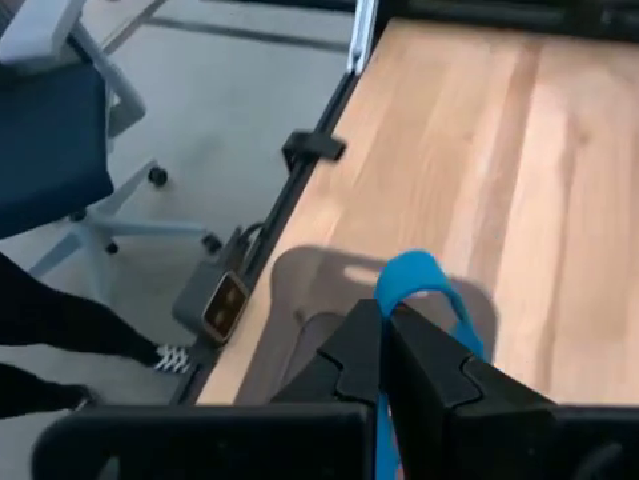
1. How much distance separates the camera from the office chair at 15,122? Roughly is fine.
Roughly 97 centimeters from the viewpoint.
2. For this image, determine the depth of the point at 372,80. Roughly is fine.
Depth: 48 centimeters.
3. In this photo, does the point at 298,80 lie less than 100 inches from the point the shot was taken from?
yes
